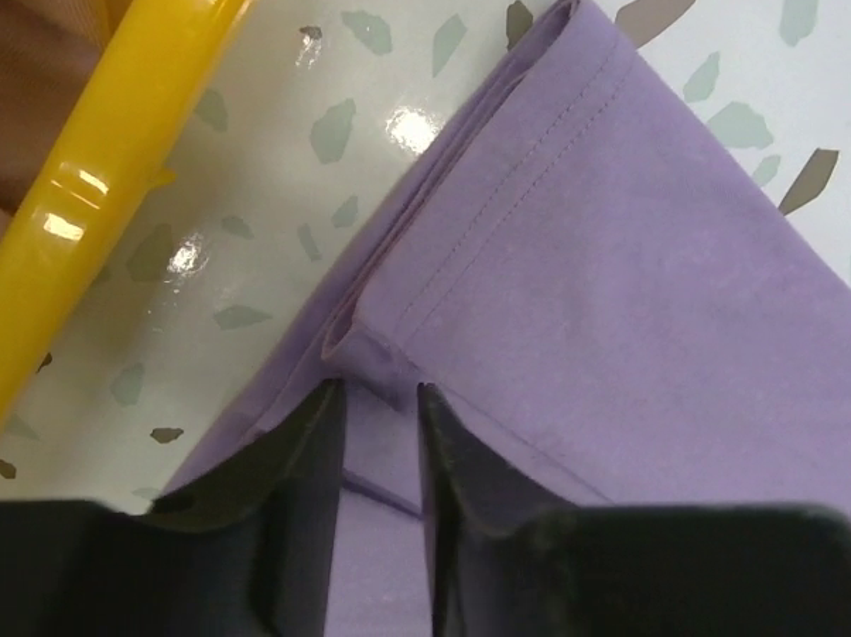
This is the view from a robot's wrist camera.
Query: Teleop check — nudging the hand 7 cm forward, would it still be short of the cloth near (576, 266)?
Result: No
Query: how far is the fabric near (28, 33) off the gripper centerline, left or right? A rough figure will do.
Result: From here, 5 cm to the left.
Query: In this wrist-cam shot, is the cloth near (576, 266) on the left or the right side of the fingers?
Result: Right for the cloth near (576, 266).
